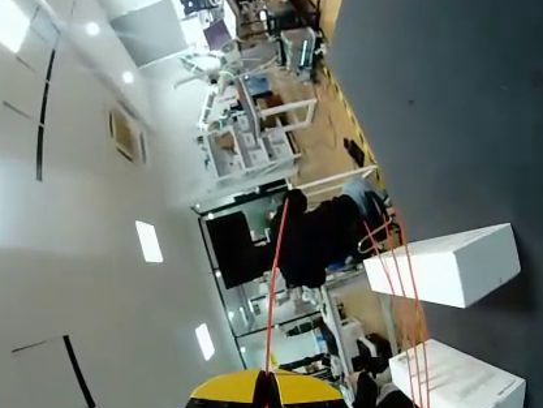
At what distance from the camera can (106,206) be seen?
8.989ft

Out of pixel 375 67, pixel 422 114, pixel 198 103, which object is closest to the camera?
pixel 422 114

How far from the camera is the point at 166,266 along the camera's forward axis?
156.30 inches

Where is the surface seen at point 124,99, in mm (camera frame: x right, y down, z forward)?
(-2442, -1876, 3967)

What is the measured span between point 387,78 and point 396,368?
524mm

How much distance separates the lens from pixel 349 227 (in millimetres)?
1526

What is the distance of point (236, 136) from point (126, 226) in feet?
8.237

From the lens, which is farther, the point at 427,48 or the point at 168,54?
the point at 168,54

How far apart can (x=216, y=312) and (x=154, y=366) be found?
344.4cm

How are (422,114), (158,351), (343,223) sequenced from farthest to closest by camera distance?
(158,351)
(343,223)
(422,114)

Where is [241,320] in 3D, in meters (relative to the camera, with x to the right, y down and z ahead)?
(-0.704, 2.683, 5.974)

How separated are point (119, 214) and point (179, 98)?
3.219 m

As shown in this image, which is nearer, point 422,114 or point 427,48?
point 427,48

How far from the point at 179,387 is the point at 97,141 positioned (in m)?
3.296

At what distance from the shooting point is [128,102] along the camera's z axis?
13.474 feet

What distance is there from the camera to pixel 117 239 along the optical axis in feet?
9.181

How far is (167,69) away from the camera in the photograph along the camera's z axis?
5.331m

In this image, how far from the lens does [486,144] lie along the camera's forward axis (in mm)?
249

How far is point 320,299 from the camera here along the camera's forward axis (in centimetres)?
191.3

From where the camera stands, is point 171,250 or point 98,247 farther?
point 171,250

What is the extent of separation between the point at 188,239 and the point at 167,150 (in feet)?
6.263

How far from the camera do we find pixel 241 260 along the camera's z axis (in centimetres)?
227.9

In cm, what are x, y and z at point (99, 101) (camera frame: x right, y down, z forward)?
(-235.4, -155.7, 312.4)
